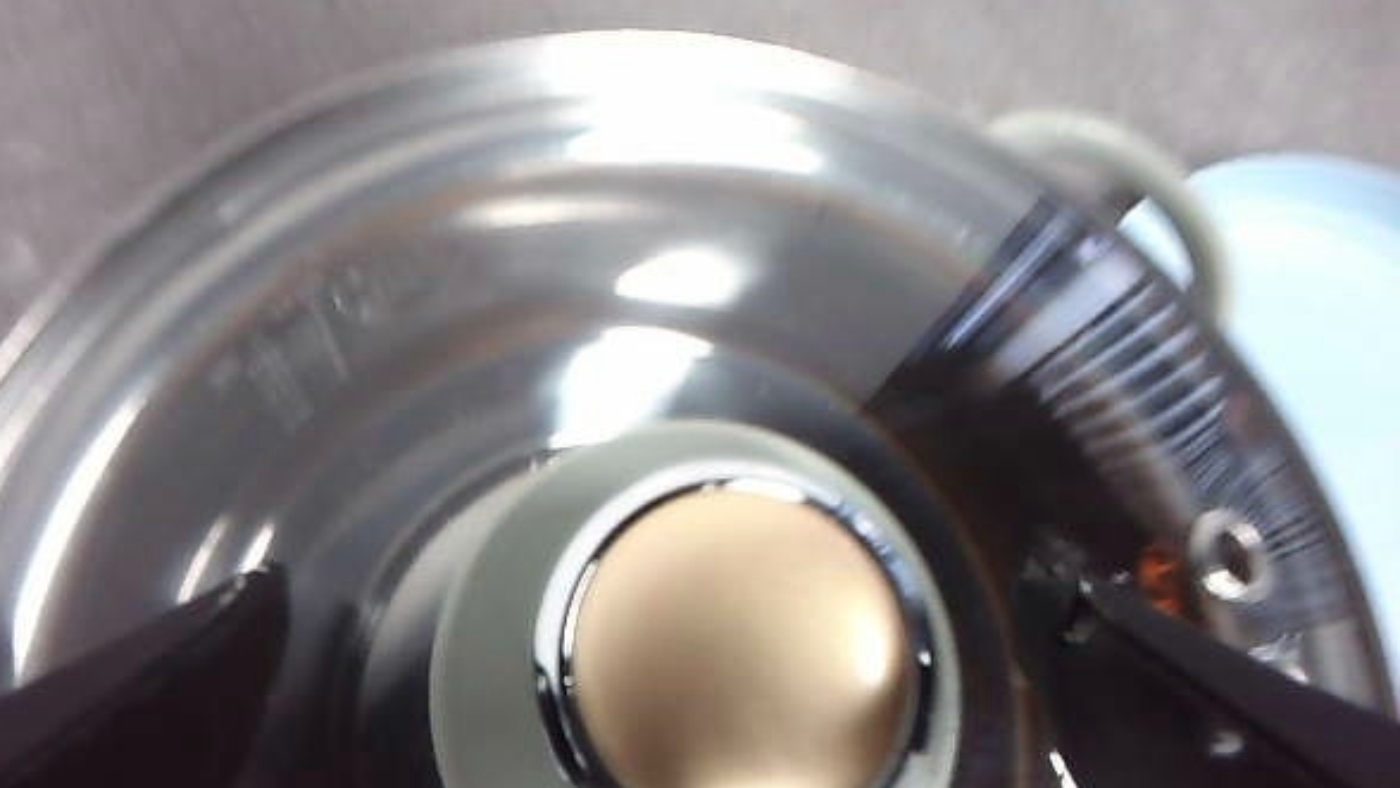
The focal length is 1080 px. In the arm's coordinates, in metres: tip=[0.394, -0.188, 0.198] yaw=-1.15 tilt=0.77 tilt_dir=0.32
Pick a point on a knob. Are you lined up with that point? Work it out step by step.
Knob: pixel (746, 670)
Where the gripper would land, going straight down: (655, 591)
Gap right in the image ≈ 0.007 m
Gap up in the image ≈ -0.012 m
Image right, in the arm's axes = (cos(yaw), sin(yaw)) = (cos(-1.15), sin(-1.15)) = (0.408, -0.913)
Image up, in the arm's axes = (-sin(yaw), cos(yaw)) = (0.913, 0.408)
Move = gap right * image right + gap up * image up = 0.007 * (0.408, -0.913) + (-0.012) * (0.913, 0.408) = (-0.008, -0.011) m
Goal = tip + move = (0.394, -0.188) + (-0.008, -0.011) = (0.386, -0.199) m
Distance to move = sqrt((-0.008)^2 + (-0.011)^2) = 0.014 m
Lined up (within 0.02 m)? 0.014 < 0.02, so yes
